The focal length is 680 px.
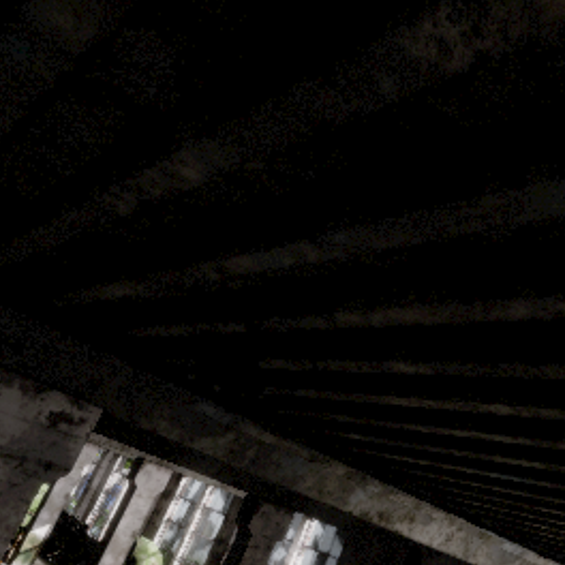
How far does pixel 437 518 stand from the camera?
7.55 m

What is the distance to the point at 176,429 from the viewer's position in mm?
6291

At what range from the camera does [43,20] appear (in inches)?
74.7

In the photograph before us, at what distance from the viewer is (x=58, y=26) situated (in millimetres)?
1893

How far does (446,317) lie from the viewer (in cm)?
260

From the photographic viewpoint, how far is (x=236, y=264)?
306 centimetres

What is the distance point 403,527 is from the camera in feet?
24.3

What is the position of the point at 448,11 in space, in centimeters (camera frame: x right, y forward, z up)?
(31, 121, 50)

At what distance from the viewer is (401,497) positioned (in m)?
7.27

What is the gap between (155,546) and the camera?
69.6ft
